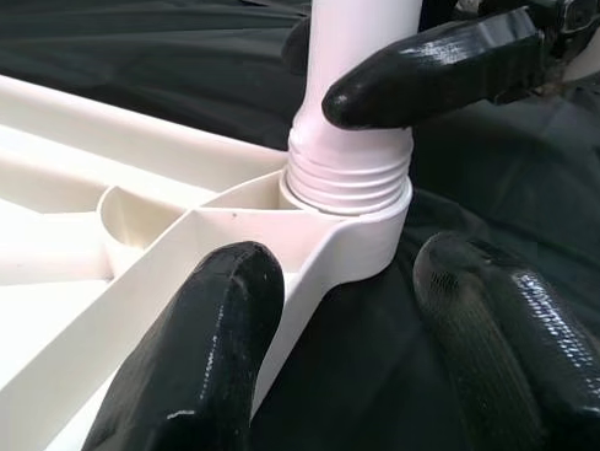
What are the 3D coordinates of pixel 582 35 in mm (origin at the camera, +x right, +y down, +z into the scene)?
(93, -63, 163)

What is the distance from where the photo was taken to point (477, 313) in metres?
0.071

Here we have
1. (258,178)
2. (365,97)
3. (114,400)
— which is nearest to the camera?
(114,400)

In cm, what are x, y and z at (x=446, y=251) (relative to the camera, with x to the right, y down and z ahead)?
(2.6, 0.5, 8.8)

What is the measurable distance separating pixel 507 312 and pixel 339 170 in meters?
0.121

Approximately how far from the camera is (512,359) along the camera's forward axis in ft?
0.205

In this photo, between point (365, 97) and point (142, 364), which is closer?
point (142, 364)

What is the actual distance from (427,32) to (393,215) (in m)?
0.070

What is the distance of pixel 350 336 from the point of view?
189 millimetres

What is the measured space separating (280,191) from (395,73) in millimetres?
73

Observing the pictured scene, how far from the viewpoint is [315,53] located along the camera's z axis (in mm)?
172

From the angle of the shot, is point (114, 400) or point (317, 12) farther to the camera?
point (317, 12)

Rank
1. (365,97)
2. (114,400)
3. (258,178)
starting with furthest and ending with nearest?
(258,178), (365,97), (114,400)

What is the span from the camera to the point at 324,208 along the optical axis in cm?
18.8

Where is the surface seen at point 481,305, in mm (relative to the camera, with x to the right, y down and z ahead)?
(26, 11, 70)

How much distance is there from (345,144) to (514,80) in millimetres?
59

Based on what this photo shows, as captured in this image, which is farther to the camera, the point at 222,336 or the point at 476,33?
the point at 476,33

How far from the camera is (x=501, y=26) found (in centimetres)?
14.8

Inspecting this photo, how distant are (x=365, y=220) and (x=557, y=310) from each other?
0.123 metres

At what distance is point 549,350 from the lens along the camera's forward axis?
0.198 feet

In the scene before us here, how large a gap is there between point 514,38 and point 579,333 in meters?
0.114

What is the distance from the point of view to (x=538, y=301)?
67 millimetres

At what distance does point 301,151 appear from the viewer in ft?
0.608
